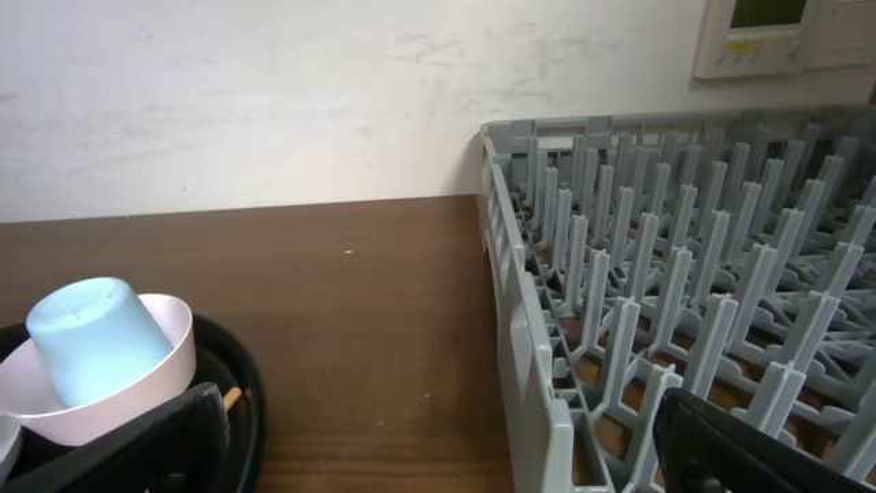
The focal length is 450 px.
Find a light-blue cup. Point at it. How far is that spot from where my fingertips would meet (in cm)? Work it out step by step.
Where the fingertips would meet: pixel (433, 408), depth ~ 9.5 cm
Light-blue cup: pixel (99, 337), depth ~ 29.3 cm
Ahead = object depth - fingertip depth = 29.3 - 9.5 = 19.8 cm
Right of the fingertips ~ -22.3 cm
Down from the fingertips ~ 2.7 cm
Total distance = sqrt(ahead**2 + right**2 + down**2) = sqrt(19.8**2 + (-22.3)**2 + 2.7**2) = 29.9 cm
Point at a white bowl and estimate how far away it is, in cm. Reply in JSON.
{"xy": [71, 426], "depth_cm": 27.8}
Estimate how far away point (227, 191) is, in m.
0.629
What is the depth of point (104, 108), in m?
0.572
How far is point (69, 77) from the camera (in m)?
0.554
